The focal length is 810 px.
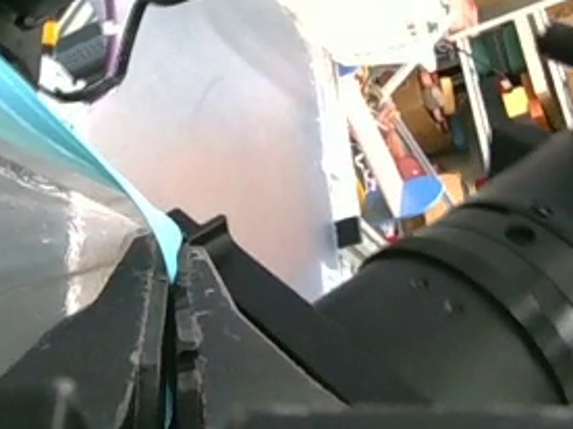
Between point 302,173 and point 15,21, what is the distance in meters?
0.403

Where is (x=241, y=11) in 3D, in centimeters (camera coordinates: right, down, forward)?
(-4.3, -19.5, 76.4)

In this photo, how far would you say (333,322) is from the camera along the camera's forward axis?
0.162 meters

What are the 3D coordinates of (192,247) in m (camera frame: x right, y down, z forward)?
(-0.018, 0.006, 0.148)

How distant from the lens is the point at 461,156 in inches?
166.12

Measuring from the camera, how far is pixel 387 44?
93.3 centimetres

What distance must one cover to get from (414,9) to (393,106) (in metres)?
3.380

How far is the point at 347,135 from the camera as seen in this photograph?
3.096 feet

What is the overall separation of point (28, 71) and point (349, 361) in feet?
1.108

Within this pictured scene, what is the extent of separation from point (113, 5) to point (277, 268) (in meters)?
0.256

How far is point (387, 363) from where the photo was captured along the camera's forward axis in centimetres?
15.4

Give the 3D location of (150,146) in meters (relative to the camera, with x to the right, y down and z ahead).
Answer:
(-0.093, -0.047, 0.542)

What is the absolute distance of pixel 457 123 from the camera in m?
4.262

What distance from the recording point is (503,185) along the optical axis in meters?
0.195

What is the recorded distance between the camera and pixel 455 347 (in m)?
0.159

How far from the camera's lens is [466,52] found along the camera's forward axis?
4300 mm
